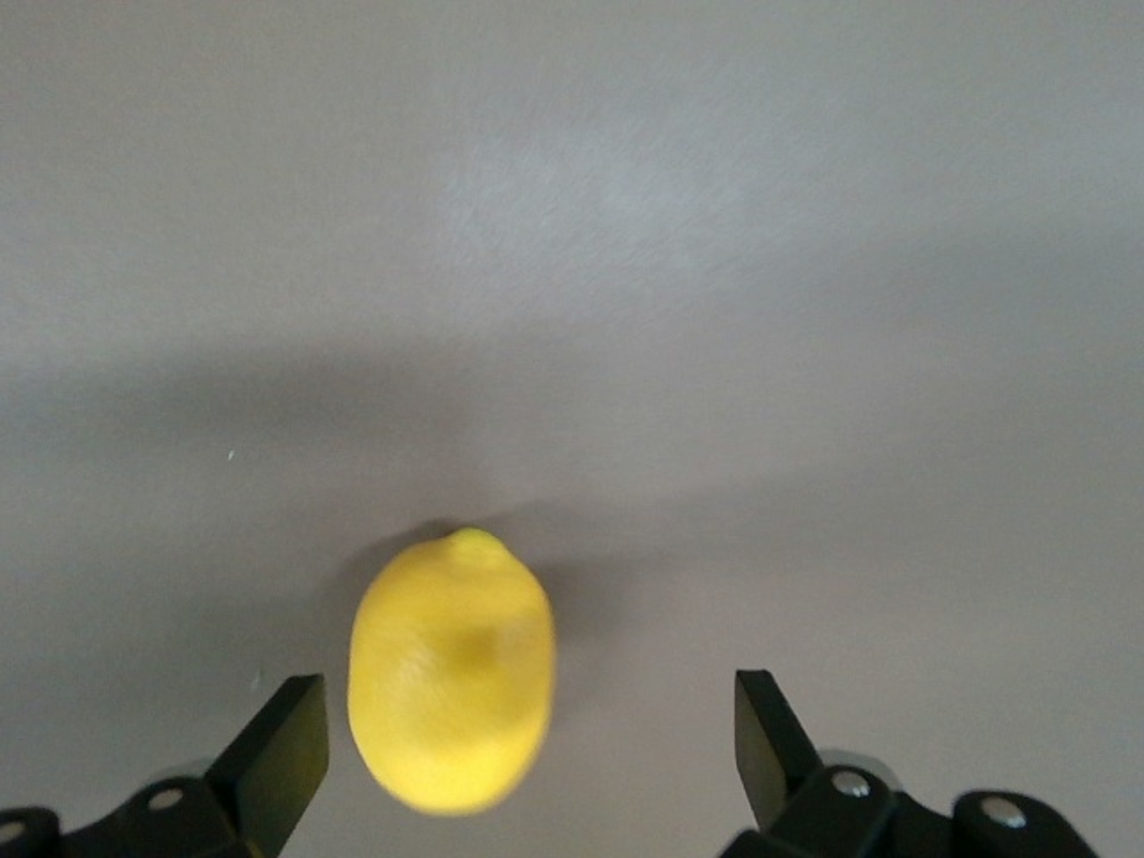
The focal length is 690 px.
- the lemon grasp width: 6.3 cm
